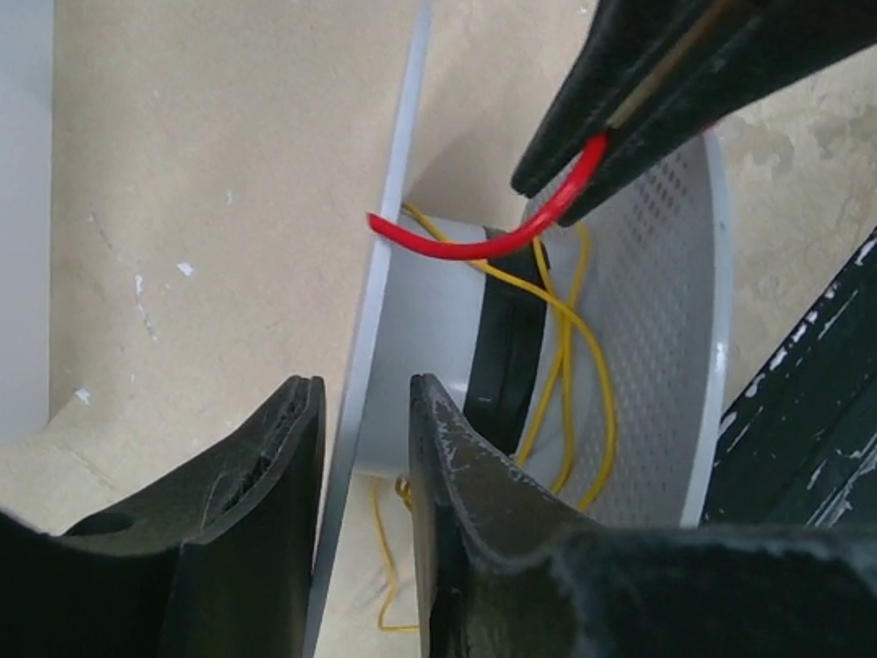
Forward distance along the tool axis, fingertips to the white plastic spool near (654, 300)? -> About 16 mm.
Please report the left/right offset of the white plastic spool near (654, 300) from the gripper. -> Right 62 mm.
